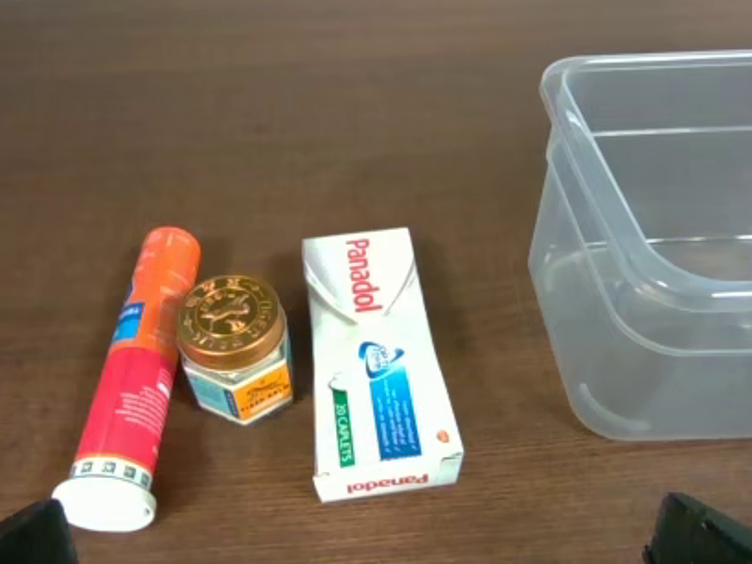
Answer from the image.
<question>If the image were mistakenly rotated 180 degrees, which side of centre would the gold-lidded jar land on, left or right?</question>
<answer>right</answer>
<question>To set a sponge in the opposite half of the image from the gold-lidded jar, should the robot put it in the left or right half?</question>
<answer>right</answer>
